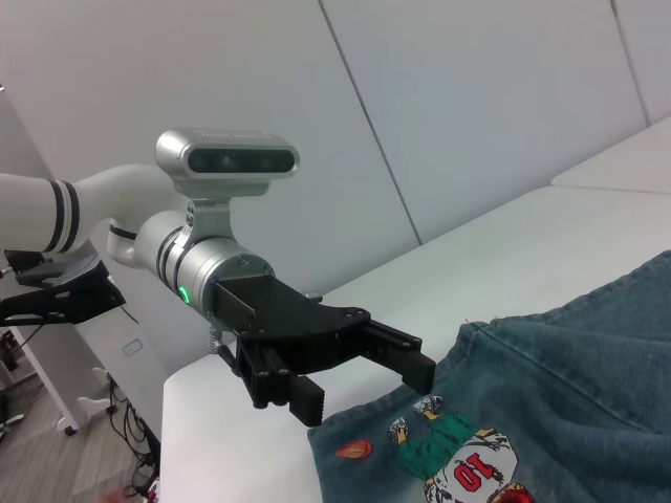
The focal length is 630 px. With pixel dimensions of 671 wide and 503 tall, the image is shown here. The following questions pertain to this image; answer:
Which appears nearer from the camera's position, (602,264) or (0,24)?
(602,264)

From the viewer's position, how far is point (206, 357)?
2.731 feet

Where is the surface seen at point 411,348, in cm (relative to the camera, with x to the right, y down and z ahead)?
(4.0, 5.5, 36.6)

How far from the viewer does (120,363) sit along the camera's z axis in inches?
36.10

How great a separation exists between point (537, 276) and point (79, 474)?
179.4 cm

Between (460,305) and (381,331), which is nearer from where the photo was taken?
(381,331)

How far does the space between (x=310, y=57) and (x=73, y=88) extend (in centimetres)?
29.0

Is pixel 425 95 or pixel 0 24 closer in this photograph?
pixel 0 24

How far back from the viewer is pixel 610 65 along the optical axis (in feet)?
2.99

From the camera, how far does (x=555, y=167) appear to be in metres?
0.93

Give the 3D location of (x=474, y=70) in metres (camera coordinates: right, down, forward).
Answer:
(0.181, -0.249, 0.870)

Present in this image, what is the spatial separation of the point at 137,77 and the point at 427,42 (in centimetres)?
37.4

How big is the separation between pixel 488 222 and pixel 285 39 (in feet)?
1.17

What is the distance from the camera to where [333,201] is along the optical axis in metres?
0.86

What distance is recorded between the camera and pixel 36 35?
74.1 centimetres

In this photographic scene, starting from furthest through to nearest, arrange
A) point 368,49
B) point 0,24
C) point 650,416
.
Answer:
point 368,49 > point 0,24 > point 650,416

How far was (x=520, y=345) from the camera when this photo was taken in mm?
467

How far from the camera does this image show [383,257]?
35.23 inches

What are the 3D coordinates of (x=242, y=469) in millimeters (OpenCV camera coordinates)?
(-80, 177, 520)

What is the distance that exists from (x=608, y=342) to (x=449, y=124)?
52.8cm

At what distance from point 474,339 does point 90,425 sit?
7.123 ft

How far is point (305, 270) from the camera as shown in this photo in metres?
0.88

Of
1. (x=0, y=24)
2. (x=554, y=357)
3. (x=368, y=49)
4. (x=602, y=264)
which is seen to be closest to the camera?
(x=554, y=357)
